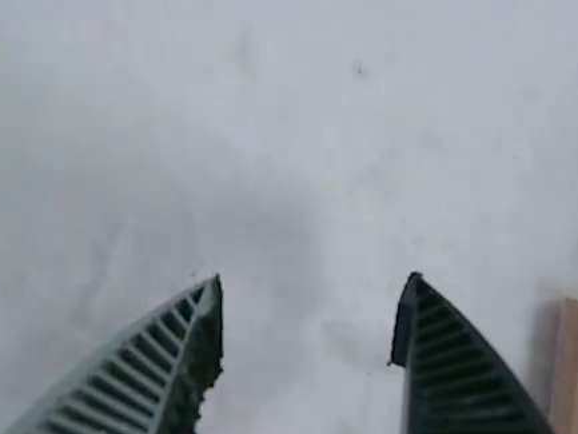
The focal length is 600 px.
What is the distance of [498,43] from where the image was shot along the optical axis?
0.514 ft

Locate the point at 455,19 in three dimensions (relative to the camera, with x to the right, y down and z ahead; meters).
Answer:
(0.043, -0.051, 0.156)

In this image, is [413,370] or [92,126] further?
[92,126]

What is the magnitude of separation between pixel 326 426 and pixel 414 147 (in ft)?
0.238

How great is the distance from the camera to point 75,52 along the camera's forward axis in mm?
146

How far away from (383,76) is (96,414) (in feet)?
0.347

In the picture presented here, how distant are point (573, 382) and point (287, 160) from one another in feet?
0.287

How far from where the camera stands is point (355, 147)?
0.501ft

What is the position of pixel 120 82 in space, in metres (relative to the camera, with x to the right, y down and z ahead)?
(-0.042, -0.034, 0.147)

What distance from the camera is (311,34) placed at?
152mm

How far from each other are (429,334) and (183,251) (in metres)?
0.065

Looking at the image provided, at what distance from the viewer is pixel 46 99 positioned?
146 mm

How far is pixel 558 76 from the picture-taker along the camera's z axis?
158 mm

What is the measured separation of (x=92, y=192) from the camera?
0.146 meters

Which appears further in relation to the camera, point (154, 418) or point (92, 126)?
point (92, 126)

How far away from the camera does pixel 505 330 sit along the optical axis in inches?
6.12

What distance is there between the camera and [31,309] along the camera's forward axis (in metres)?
0.144

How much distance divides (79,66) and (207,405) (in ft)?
0.293

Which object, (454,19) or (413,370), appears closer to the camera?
(413,370)

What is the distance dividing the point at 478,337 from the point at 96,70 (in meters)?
0.106

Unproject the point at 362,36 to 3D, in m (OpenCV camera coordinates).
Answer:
(0.019, -0.046, 0.153)
